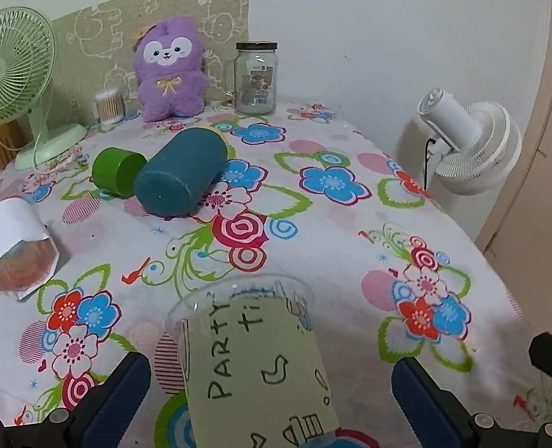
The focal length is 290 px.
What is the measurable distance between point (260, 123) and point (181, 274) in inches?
13.59

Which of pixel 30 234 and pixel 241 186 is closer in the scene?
pixel 30 234

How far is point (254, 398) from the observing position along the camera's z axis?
87 mm

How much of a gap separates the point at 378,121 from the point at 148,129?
22.98 inches

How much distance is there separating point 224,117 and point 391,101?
47.6 centimetres

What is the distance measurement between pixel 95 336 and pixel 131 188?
179 millimetres

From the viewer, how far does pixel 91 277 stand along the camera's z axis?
0.204 m

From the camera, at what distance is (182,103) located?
1.626ft

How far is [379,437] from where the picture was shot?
0.121 metres

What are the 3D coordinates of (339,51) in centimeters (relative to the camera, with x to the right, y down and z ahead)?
(15.1, -42.2, 59.9)

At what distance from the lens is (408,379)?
8.8cm

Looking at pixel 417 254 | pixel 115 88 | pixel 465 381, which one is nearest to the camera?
pixel 465 381

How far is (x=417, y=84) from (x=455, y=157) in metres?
0.237

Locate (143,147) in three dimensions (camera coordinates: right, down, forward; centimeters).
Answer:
(-20.1, -12.5, 40.6)

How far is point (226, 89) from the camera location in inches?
23.76

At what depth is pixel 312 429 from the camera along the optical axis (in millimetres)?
82

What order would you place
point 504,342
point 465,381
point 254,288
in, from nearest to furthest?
point 254,288
point 465,381
point 504,342

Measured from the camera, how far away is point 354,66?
0.631 meters

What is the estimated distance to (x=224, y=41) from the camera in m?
0.535

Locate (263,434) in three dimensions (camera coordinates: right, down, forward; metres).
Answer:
(-0.004, 0.069, 0.078)

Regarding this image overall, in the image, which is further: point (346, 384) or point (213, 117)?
point (213, 117)

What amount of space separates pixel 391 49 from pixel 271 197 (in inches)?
24.25
